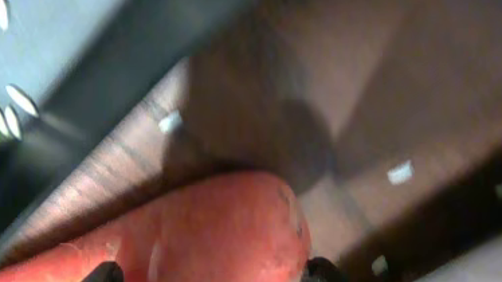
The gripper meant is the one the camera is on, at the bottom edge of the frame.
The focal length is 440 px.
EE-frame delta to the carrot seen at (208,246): Left by 0.0 cm; up by 0.7 cm; forward by 0.3 cm.
